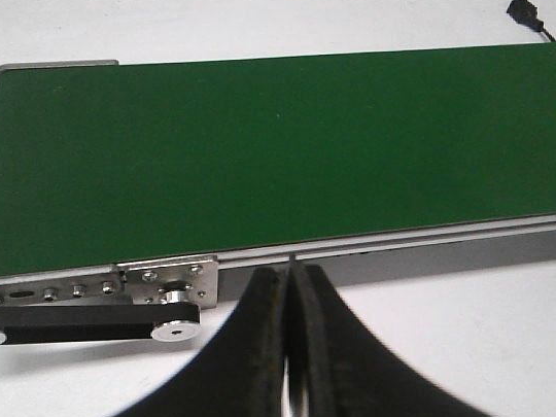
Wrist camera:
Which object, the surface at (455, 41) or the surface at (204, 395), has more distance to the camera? the surface at (455, 41)
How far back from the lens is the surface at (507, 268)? about 36.7 cm
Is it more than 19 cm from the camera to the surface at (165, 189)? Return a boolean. true
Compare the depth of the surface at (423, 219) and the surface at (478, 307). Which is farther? the surface at (478, 307)
